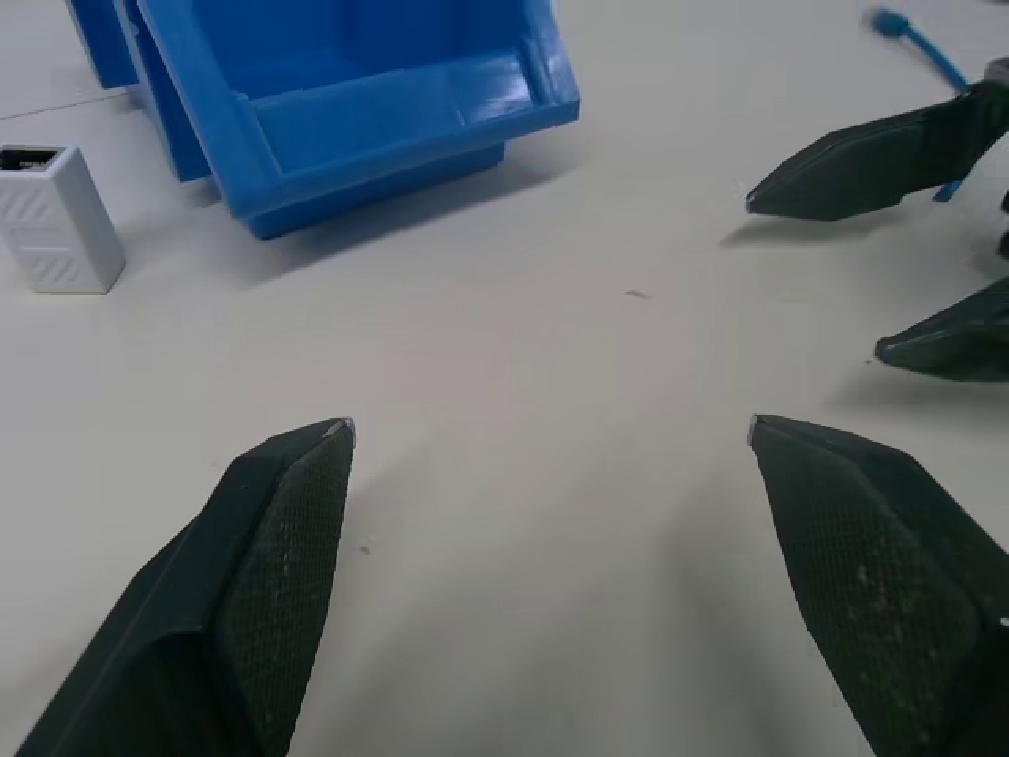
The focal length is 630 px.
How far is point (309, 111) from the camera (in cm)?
16.2
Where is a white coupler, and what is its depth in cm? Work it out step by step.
Position in the image: (59, 218)
Edge pixels: (63, 145), (63, 294)
Apparent size = 294 - 145 = 149 px
Physical size ≈ 3.9 cm
Distance from the camera = focal length · physical size / apparent size = 630 · 3.9 / 149 = 16.5 cm
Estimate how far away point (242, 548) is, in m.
0.064
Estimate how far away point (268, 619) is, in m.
0.067
